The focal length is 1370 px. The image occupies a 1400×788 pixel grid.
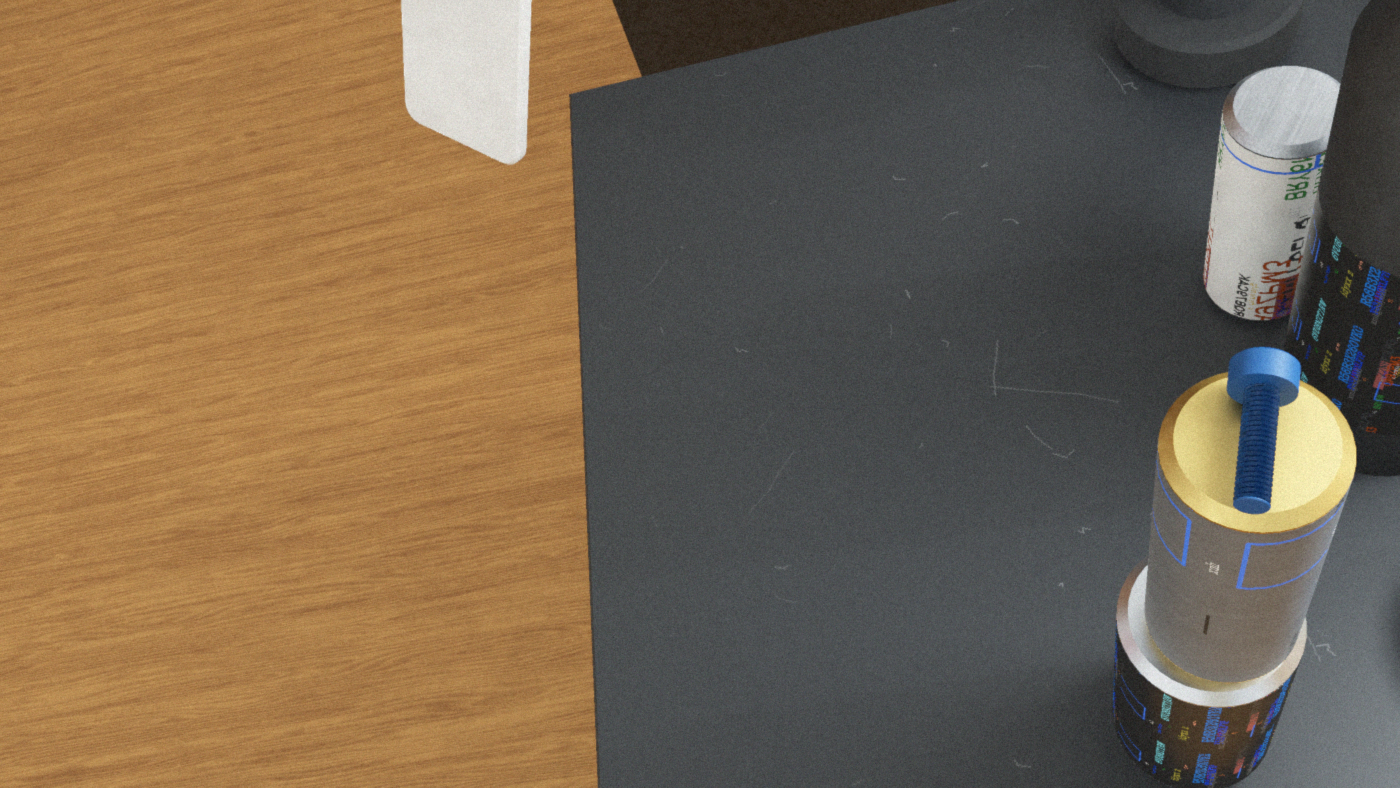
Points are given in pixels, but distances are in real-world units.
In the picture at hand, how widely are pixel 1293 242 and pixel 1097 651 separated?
21.0 centimetres

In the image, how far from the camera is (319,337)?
6.020ft

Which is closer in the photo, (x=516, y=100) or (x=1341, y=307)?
(x=1341, y=307)

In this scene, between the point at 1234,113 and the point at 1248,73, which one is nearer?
the point at 1234,113

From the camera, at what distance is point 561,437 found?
5.442 ft

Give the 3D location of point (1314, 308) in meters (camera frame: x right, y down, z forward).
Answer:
(0.259, -0.036, 0.578)

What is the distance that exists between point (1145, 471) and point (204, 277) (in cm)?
158.6

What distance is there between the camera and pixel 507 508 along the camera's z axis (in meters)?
1.625

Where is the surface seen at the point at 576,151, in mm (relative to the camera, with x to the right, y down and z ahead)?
(-78, -154, 870)

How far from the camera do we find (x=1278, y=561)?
39.7 centimetres

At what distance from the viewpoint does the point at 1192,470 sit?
0.391 meters

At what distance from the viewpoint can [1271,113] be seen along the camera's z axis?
23.45 inches

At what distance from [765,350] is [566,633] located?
83.8 cm

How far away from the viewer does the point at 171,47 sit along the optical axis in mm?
2235

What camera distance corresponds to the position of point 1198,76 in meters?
0.767

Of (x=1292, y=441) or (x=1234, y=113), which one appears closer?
(x=1292, y=441)

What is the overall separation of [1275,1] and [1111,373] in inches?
9.32
